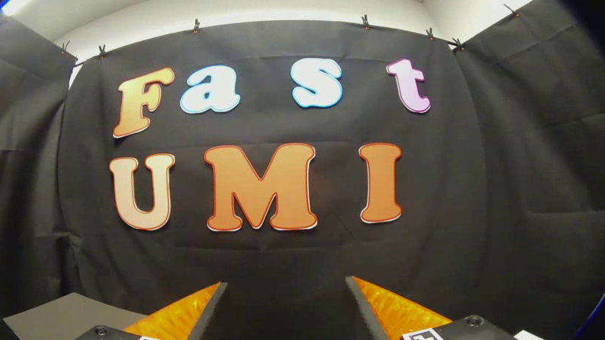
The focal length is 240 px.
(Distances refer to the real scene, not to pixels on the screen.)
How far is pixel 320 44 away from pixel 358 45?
0.589ft

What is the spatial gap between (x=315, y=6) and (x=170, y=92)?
0.947 m

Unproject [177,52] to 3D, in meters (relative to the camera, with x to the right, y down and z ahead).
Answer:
(-0.540, -0.617, 0.839)

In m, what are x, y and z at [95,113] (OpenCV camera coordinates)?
(-0.913, -0.312, 0.739)

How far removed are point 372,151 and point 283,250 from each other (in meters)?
0.515

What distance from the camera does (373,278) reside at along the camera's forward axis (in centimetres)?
80.6

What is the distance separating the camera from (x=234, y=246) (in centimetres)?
76.1

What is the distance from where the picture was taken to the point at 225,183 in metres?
0.777

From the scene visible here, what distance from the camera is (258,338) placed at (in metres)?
0.714

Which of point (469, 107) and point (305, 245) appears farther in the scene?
point (469, 107)

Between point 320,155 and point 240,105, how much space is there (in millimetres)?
358

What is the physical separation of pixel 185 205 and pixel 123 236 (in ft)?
1.116

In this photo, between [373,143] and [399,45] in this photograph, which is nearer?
[373,143]

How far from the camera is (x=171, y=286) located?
0.711m

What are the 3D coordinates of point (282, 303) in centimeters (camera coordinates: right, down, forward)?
(-6.7, 56.1, 75.2)

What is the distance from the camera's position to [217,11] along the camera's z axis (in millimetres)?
939

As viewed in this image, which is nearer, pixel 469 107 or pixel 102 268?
pixel 102 268

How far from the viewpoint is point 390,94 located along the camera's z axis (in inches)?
35.97

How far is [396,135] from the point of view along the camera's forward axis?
0.885 metres

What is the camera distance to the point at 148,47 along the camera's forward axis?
0.824 m

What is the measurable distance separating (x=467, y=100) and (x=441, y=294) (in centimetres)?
110.7
